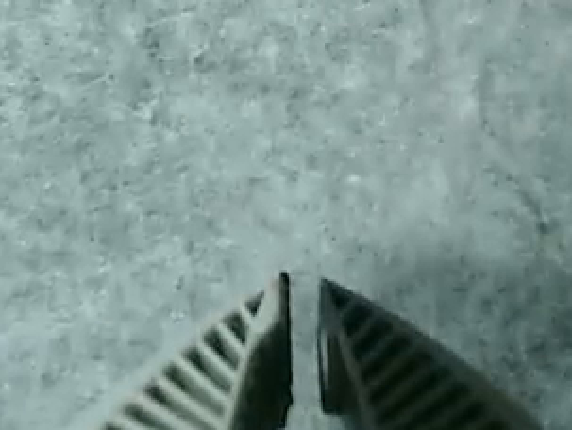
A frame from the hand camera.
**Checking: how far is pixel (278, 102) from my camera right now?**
0.17 metres

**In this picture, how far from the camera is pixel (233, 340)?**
0.12 metres

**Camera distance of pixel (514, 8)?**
0.16 metres

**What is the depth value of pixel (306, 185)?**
0.17 metres

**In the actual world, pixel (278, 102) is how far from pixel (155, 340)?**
0.05 metres

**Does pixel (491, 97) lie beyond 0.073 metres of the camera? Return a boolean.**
true

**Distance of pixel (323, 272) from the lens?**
0.16 metres

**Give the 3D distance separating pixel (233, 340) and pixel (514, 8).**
0.09 metres

